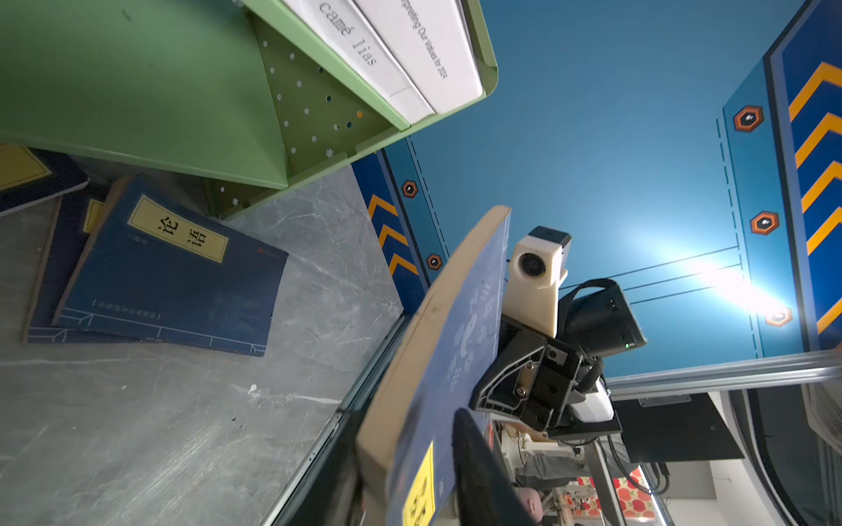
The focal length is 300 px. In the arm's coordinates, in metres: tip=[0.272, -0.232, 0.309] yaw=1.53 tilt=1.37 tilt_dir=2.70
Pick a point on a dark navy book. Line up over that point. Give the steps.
Dark navy book: pixel (77, 207)
Spot straight below the gripper: (408, 428)
Offset right in the picture ≈ -0.067 m
Offset up in the picture ≈ 0.170 m
Picture right, in the arm's axes = (cos(yaw), sin(yaw)) = (cos(1.53), sin(1.53)) = (0.041, 0.999)
Picture up, in the arm's axes = (-sin(yaw), cos(yaw)) = (-0.999, 0.041)
Move = offset right × picture right + offset up × picture up = -0.067 × (0.041, 0.999) + 0.170 × (-0.999, 0.041) = (-0.173, -0.060) m
Target = tip + move = (0.272, -0.232) + (-0.173, -0.060) = (0.099, -0.292) m
Length of the move = √((-0.173)² + (-0.060)²) = 0.183 m
Lined up before the move (within 0.02 m)? 0.183 ≥ 0.02, so no
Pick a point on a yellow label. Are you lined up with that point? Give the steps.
Yellow label: pixel (153, 220)
Spot straight below the gripper: (408, 428)
Offset right in the picture ≈ -0.023 m
Offset up in the picture ≈ 0.187 m
Picture right, in the arm's axes = (cos(yaw), sin(yaw)) = (cos(1.53), sin(1.53)) = (0.041, 0.999)
Picture up, in the arm's axes = (-sin(yaw), cos(yaw)) = (-0.999, 0.041)
Move = offset right × picture right + offset up × picture up = -0.023 × (0.041, 0.999) + 0.187 × (-0.999, 0.041) = (-0.188, -0.015) m
Target = tip + move = (0.272, -0.232) + (-0.188, -0.015) = (0.084, -0.247) m
Length of the move = √((-0.188)² + (-0.015)²) = 0.189 m
Lined up (within 0.02 m)? 0.189 ≥ 0.02, so no
